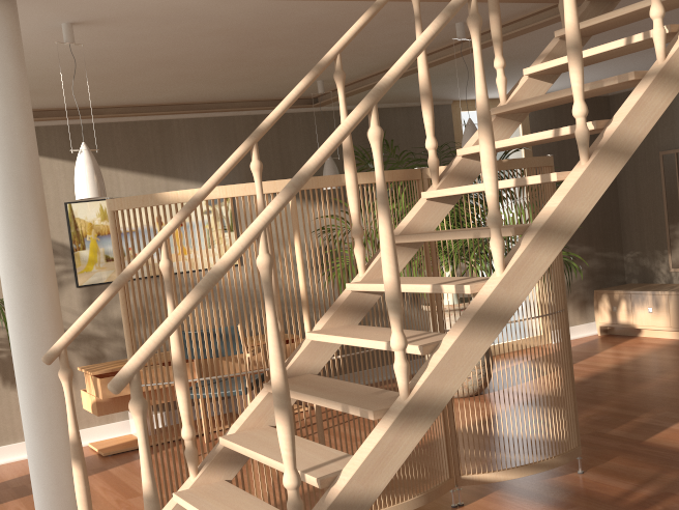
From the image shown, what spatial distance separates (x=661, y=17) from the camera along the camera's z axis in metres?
3.40

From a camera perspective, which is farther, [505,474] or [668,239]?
[668,239]

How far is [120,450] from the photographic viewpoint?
21.0 feet

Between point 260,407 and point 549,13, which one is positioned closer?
point 260,407

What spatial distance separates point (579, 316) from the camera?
361 inches

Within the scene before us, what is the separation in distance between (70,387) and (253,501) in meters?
0.77

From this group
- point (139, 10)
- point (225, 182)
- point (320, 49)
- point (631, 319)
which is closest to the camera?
point (139, 10)

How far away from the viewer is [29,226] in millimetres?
3465

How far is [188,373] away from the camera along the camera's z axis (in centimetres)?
643

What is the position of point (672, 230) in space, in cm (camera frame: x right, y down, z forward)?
(321, -23, 885)

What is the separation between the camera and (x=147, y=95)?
6.62m

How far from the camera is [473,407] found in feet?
21.4

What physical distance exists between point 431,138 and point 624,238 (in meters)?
5.97

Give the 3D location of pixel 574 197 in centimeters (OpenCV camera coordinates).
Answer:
(81, -20, 317)

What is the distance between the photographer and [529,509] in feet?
13.9

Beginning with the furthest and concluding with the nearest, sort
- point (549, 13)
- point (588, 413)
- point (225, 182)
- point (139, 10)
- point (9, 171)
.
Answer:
1. point (225, 182)
2. point (588, 413)
3. point (549, 13)
4. point (139, 10)
5. point (9, 171)

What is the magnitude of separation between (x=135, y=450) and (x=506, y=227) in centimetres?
412

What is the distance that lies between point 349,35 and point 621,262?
6.37 meters

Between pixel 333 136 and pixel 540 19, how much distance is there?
291 cm

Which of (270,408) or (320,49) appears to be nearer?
(270,408)

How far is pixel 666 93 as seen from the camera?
11.1ft

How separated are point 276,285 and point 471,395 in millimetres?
3575

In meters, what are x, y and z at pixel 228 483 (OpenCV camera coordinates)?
(-0.42, 0.87, 3.47)
